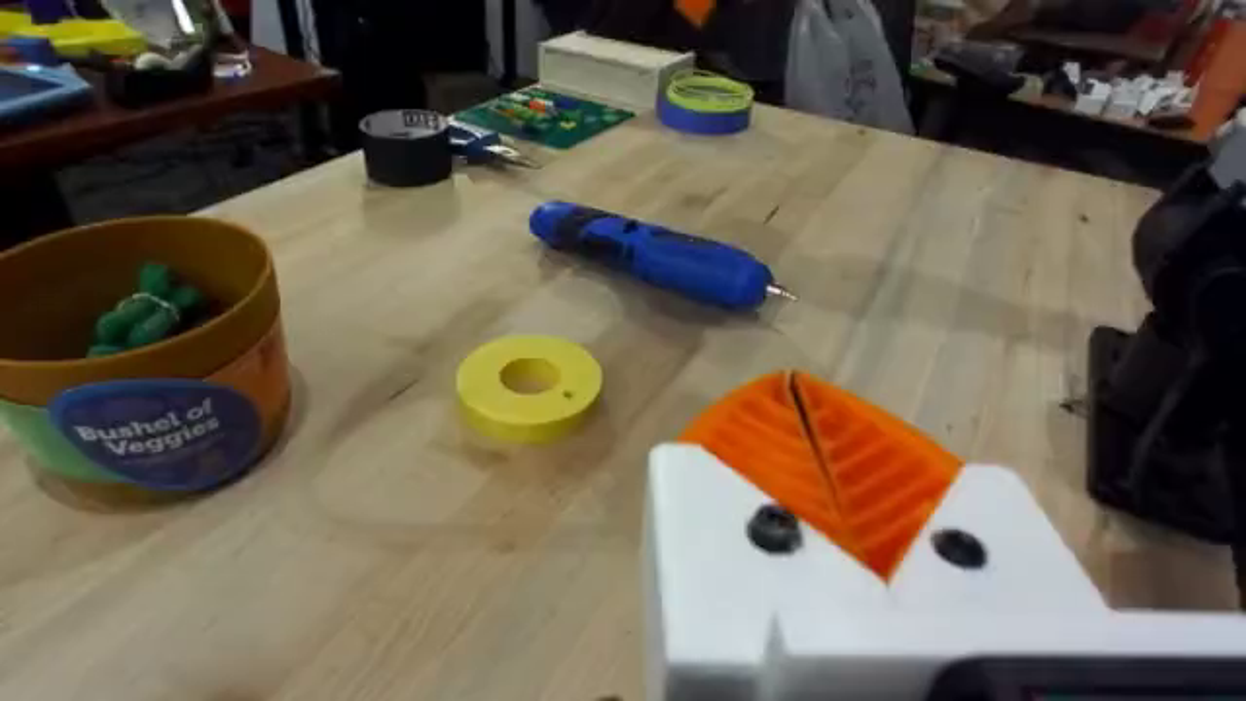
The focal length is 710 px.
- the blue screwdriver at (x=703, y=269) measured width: 0.043 m
